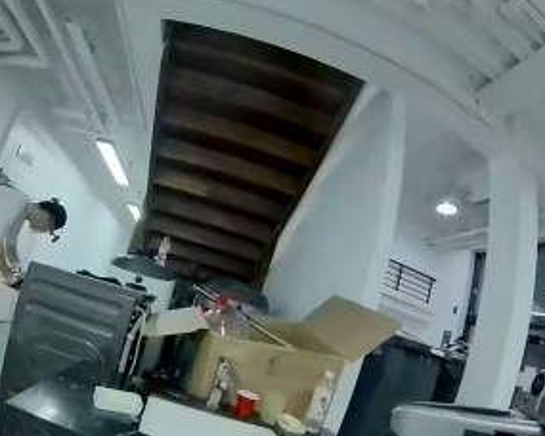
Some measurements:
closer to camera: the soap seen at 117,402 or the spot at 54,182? soap seen at 117,402
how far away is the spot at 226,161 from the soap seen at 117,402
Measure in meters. 2.04
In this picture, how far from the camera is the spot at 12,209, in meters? 1.21
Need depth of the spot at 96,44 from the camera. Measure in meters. 1.95
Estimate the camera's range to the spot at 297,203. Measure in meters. 2.50
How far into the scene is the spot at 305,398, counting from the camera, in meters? 0.95
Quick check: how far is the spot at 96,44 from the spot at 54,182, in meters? 1.75
